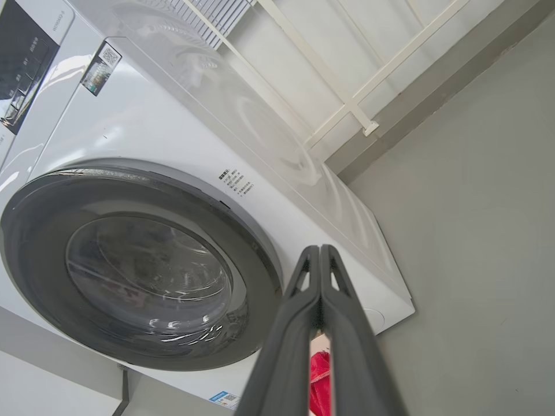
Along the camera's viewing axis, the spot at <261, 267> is 46.8cm out.
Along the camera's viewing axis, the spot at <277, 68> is 133.9cm out.
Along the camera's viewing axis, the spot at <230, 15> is 125.8cm out.
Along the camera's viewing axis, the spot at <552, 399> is 31.0cm out.
